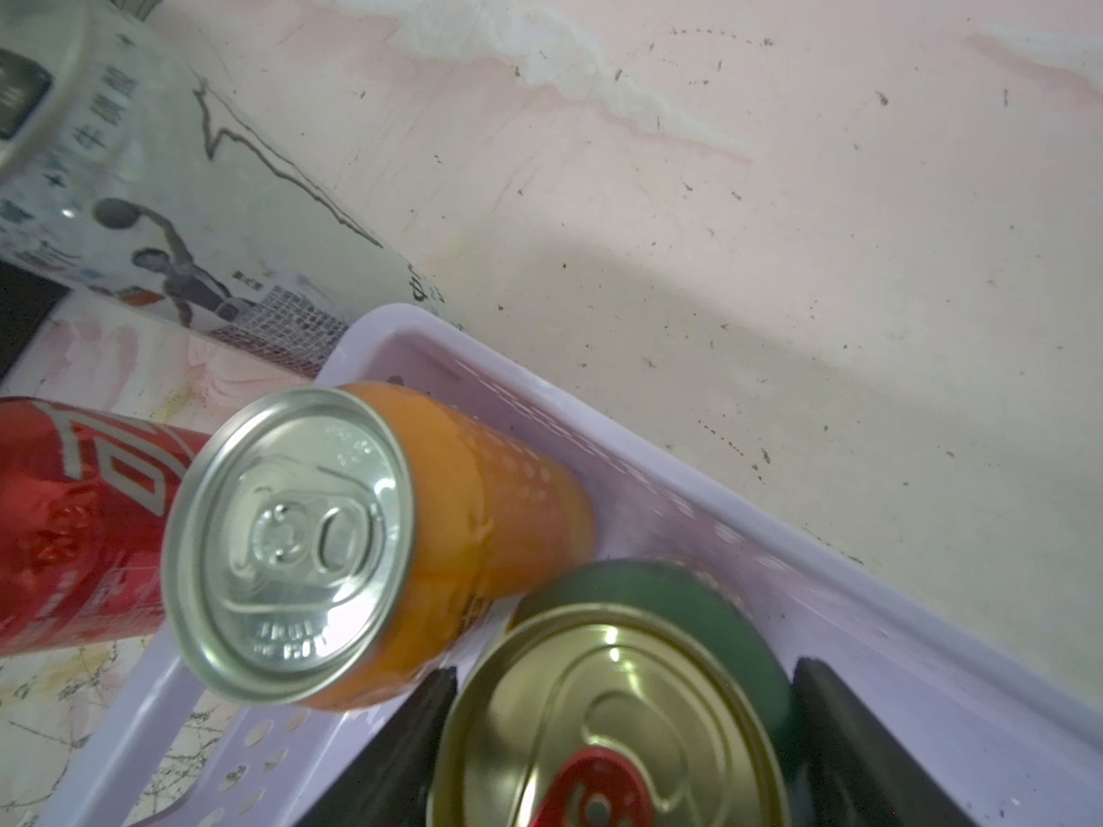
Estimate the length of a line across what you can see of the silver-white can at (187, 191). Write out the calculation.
Physical size ≈ 5.2 cm
Edge pixels: (140, 309), (225, 97)
Size in the image = sqrt((225 - 140)^2 + (309 - 97)^2) = 228 px
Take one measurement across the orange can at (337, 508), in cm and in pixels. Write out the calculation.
Physical size ≈ 6.1 cm
Edge pixels: (261, 399), (440, 654)
Size in the image = sqrt((440 - 261)^2 + (654 - 399)^2) = 312 px
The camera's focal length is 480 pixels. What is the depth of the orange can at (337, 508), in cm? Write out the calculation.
Depth = focal length * physical size / size in the image = 480 * 6.1 / 312 = 9.4 cm
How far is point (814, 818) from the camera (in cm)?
6.5
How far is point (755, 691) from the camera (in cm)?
7.4
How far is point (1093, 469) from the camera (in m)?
0.169
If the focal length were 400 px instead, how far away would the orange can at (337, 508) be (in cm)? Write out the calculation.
Depth = focal length * physical size / size in the image = 400 * 6.1 / 312 = 7.8 cm
